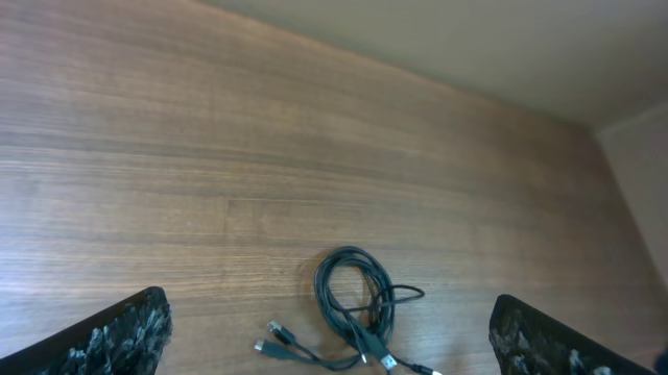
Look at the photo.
Identify whichever of pixel column 486, row 209 and pixel column 631, row 135 lies farther from the camera.
=> pixel column 631, row 135
Depth estimate for pixel column 621, row 17, please.
=> around 55.1cm
What's the range from the camera to pixel column 557, row 169?
=> around 72.3cm
